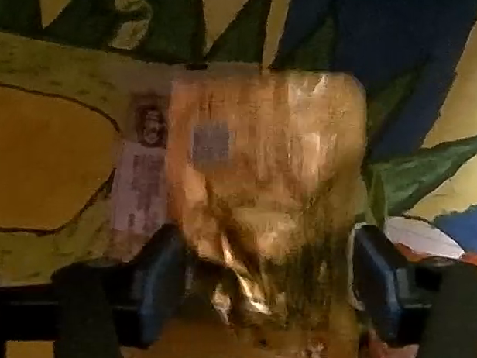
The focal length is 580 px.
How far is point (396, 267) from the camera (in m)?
0.103
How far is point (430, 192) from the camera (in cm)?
22.0
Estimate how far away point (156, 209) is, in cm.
18.2
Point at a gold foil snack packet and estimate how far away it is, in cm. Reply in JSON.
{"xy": [263, 153], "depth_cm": 15.2}
